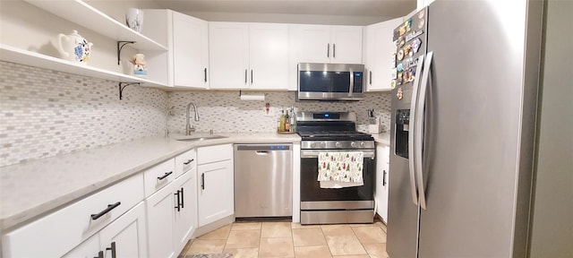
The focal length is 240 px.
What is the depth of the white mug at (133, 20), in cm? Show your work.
Edge pixels: (137, 8), (137, 32)
Actual span ≈ 18.0 cm
Span in the image = 32 - 8 = 24 px
Depth = focal length · actual span / span in the image = 240 · 18.0 / 24 = 180.0 cm
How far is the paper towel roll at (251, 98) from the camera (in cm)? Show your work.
Edge pixels: (239, 97), (265, 97)
Actual span ≈ 29.4 cm
Span in the image = 265 - 239 = 26 px
Depth = focal length · actual span / span in the image = 240 · 29.4 / 26 = 271.4 cm
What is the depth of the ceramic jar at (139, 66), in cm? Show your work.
Edge pixels: (136, 53), (140, 75)
Actual span ≈ 17.4 cm
Span in the image = √((140 - 136)² + (75 - 53)²) = 22 px
Depth = focal length · actual span / span in the image = 240 · 17.4 / 22 = 189.8 cm
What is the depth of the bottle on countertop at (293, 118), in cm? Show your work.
Edge pixels: (293, 107), (293, 132)
Actual span ≈ 29.9 cm
Span in the image = 132 - 107 = 25 px
Depth = focal length · actual span / span in the image = 240 · 29.9 / 25 = 287.0 cm
